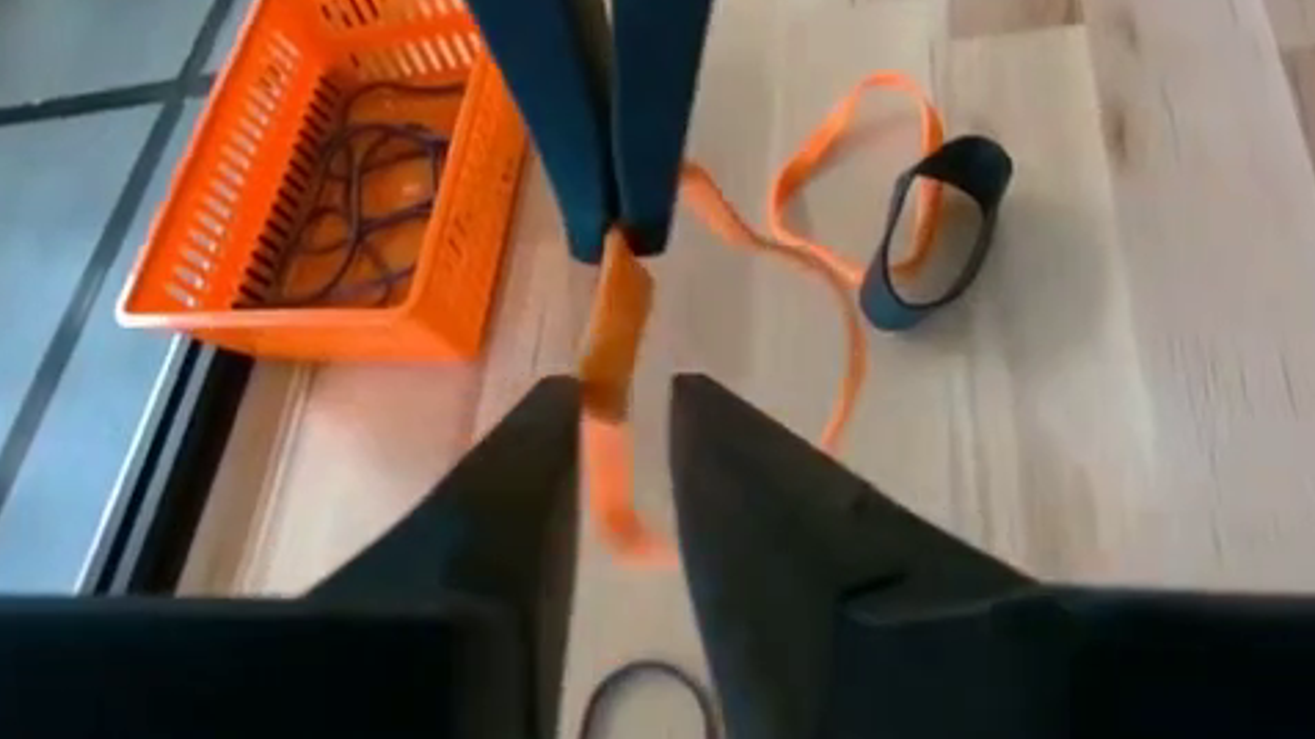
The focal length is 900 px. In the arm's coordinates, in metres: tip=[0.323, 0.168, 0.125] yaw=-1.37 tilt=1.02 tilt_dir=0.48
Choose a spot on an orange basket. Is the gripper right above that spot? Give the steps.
Orange basket: at (359, 20)
Going straight down, the gripper lands at: (634, 419)
Gap right in the picture ≈ -0.130 m
Gap up in the picture ≈ 0.230 m
Picture right, in the arm's axes = (cos(yaw), sin(yaw)) = (cos(-1.37), sin(-1.37)) = (0.199, -0.980)
Picture up, in the arm's axes = (-sin(yaw), cos(yaw)) = (0.980, 0.199)
Move = gap right × picture right + gap up × picture up = -0.130 × (0.199, -0.980) + 0.230 × (0.980, 0.199) = (0.200, 0.173) m
Goal = tip + move = (0.323, 0.168) + (0.200, 0.173) = (0.523, 0.341) m
Length of the move = √(0.200² + 0.173²) = 0.264 m
Lined up (within 0.02 m)? 0.264 ≥ 0.02, so no
